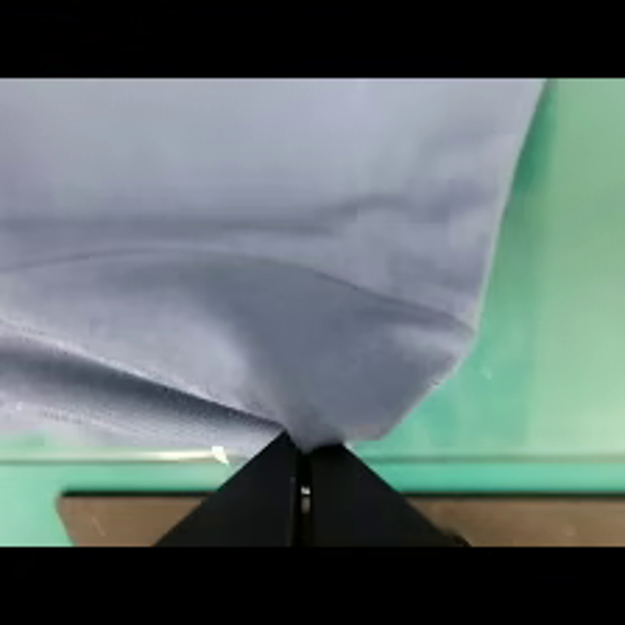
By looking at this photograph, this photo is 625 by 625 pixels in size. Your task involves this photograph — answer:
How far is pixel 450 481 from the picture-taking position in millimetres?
276

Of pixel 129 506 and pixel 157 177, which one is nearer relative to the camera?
pixel 157 177

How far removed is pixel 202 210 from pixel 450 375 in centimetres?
11.2

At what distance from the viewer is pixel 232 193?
0.21 m

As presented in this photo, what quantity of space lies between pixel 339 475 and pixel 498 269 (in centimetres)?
11.9

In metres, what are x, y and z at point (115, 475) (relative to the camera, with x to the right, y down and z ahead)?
(-0.074, 0.061, 0.303)

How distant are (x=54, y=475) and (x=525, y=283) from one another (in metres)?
0.23

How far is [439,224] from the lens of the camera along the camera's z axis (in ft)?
0.69

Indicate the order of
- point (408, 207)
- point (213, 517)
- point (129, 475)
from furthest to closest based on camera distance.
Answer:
point (129, 475) > point (408, 207) > point (213, 517)

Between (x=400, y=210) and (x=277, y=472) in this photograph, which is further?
(x=400, y=210)

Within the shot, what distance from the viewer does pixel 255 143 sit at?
20.2cm

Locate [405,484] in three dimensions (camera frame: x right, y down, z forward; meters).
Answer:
(0.059, 0.060, 0.281)

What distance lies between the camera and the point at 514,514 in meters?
0.28

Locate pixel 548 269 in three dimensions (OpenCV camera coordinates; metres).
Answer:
(0.093, -0.026, 0.215)

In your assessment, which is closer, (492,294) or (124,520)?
(492,294)

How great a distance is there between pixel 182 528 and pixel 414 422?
168 millimetres

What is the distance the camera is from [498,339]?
233 mm

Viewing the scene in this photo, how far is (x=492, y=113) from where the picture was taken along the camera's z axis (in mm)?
187

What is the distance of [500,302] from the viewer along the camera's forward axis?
0.22 m

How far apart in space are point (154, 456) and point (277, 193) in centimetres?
14.1

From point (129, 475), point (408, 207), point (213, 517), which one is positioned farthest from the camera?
point (129, 475)

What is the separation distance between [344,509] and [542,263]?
13.7cm

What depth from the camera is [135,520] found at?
1.044ft
